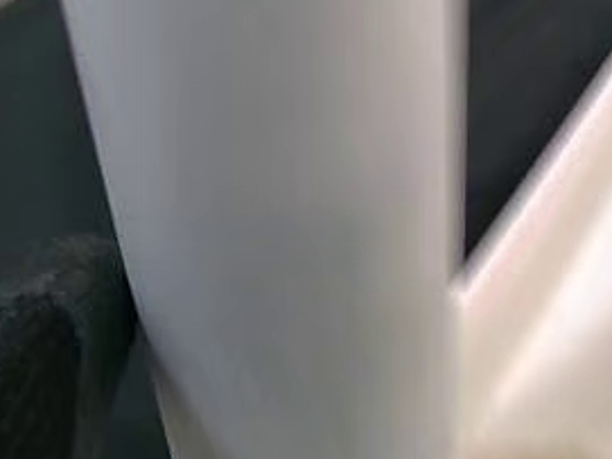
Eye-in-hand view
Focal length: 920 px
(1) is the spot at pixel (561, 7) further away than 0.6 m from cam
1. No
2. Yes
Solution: 1
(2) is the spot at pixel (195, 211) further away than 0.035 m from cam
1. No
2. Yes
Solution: 2
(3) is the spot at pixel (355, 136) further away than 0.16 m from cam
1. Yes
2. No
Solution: 2
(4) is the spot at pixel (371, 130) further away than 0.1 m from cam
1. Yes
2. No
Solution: 2
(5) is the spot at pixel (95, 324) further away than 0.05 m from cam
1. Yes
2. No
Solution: 1
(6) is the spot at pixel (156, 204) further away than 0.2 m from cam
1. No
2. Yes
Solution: 1
